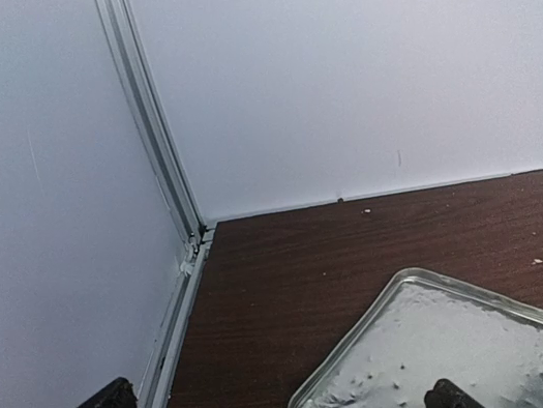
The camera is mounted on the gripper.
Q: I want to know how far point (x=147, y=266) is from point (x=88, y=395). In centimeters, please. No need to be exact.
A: 17 centimeters
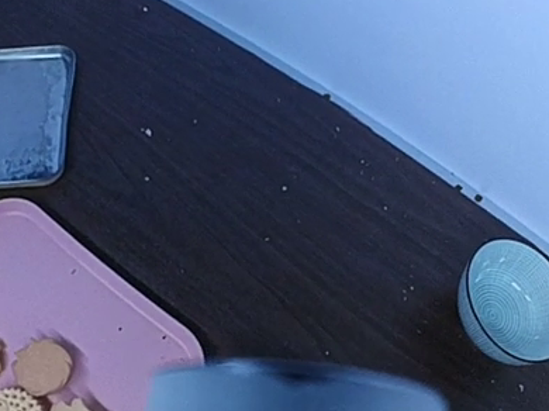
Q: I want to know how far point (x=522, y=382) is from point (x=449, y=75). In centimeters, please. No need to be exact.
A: 30 centimeters
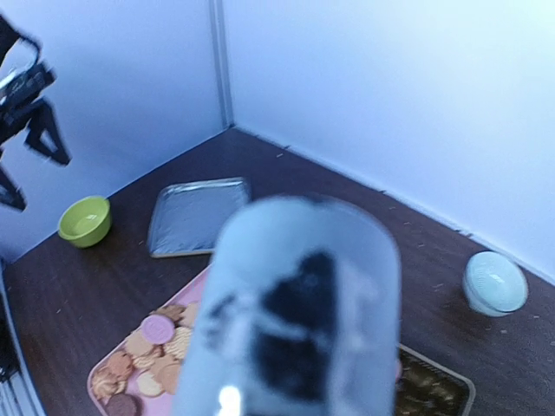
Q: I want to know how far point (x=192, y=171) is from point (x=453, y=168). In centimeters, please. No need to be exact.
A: 55 centimeters
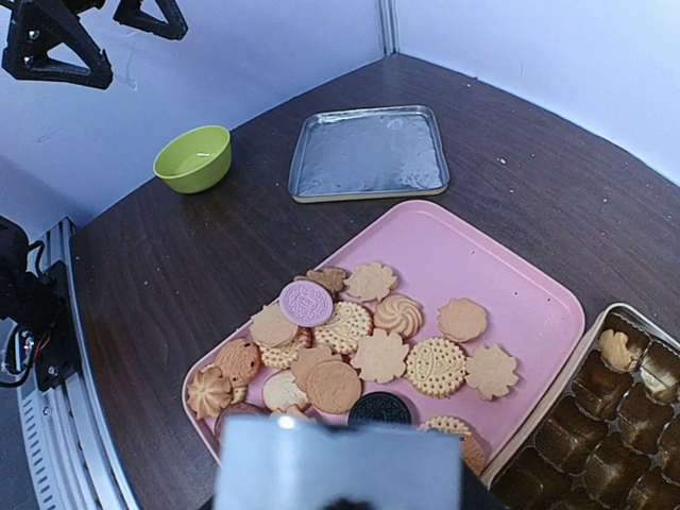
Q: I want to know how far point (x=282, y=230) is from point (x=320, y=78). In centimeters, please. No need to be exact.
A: 42 centimeters
